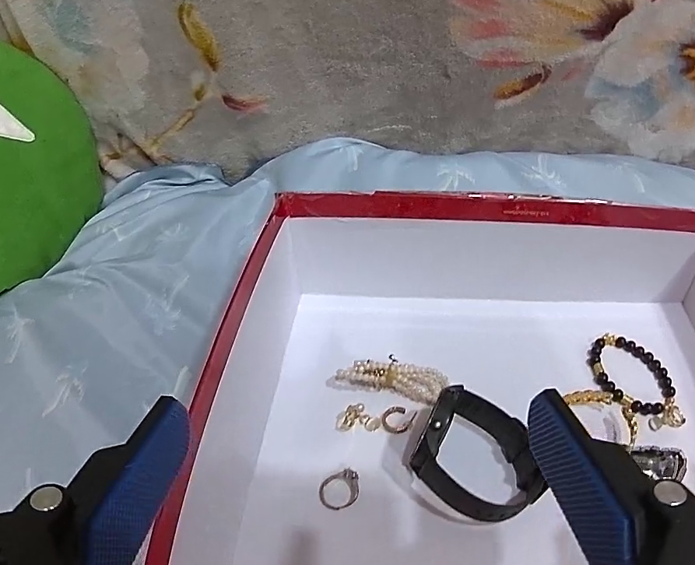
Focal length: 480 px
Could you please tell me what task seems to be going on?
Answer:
Picking up or sorting small accessories
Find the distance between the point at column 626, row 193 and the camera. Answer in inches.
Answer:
Along the camera's viewing axis, the point at column 626, row 193 is 14.4 inches out.
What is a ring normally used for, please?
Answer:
Wearing on a finger as jewelry
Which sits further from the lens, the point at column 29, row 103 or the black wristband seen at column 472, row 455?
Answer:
In terms of distance to the camera, between the black wristband seen at column 472, row 455 and the point at column 29, row 103 the larger belongs to the point at column 29, row 103.
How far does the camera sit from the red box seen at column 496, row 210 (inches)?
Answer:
As far as I can tell, the red box seen at column 496, row 210 is 11.6 inches from the camera.
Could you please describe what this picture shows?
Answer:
A gripper is held over an open white box with a red rim, containing jewelry and a black-strapped wrist device, resting on light blue fabric.
